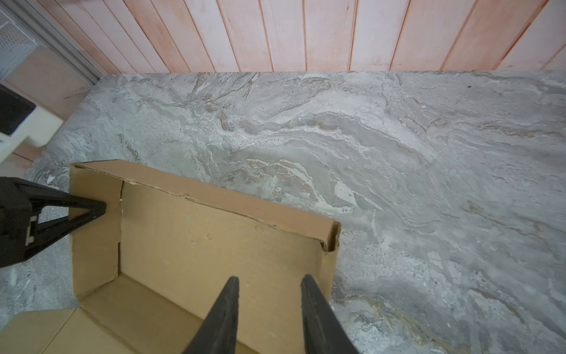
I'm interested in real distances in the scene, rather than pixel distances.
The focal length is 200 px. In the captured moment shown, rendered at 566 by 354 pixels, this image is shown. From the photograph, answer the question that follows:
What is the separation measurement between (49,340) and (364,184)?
0.384 metres

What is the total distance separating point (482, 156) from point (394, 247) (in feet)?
0.508

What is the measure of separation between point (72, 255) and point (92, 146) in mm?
294

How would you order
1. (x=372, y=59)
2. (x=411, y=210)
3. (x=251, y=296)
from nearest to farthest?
(x=251, y=296)
(x=411, y=210)
(x=372, y=59)

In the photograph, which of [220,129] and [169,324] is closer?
[169,324]

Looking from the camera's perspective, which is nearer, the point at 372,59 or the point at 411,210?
the point at 411,210

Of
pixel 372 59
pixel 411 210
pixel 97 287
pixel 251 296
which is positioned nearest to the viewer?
pixel 251 296

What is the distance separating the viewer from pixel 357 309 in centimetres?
20.6

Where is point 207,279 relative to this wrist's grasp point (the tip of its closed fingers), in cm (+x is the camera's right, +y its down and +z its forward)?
(-6.9, 6.2, 13.1)

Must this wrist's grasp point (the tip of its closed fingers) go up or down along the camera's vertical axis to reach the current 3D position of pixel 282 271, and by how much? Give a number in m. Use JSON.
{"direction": "down", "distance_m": 0.038}

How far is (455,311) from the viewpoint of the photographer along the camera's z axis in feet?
0.618

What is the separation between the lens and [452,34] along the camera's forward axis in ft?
0.896

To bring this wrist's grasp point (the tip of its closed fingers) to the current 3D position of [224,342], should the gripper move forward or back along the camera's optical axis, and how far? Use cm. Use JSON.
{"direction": "back", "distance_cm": 2.9}

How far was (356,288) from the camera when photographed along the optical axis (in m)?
0.214

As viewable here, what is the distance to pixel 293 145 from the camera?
12.29 inches

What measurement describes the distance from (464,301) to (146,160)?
478mm

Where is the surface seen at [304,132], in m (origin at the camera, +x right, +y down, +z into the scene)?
(0.056, -0.062, 0.318)

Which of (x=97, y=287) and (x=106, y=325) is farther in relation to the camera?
(x=97, y=287)

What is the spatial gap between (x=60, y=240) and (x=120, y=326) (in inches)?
9.30

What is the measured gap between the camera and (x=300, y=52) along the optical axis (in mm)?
359

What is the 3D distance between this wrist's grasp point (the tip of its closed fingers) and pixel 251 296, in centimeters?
13.1

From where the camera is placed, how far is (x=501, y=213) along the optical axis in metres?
0.212

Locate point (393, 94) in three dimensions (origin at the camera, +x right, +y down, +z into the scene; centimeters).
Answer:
(19.4, -11.5, 30.8)

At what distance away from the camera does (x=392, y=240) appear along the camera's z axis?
0.739 ft

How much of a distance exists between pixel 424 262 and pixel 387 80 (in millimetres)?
257

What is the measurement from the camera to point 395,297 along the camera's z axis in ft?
0.667

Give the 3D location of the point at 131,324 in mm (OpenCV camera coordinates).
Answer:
(-154, 159, 222)
